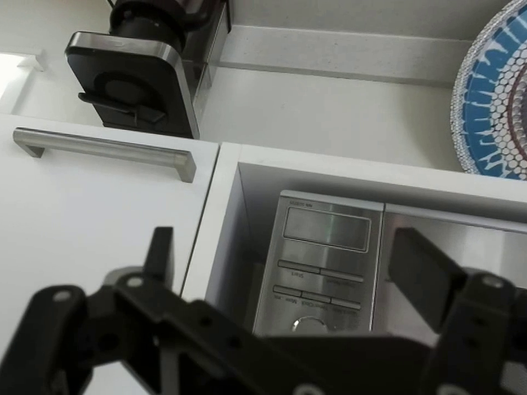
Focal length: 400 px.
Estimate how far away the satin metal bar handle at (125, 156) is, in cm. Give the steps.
Physical size: about 17.1 cm
Edges: (13, 138), (196, 168)
Size in pixels = sqrt((196 - 13)^2 + (168 - 138)^2) = 185 px
Distance = focal length * physical size / size in pixels = 400 * 17.1 / 185 = 37.0 cm
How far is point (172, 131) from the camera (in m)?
0.695
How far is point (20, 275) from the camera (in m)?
0.355
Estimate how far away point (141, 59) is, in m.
0.549
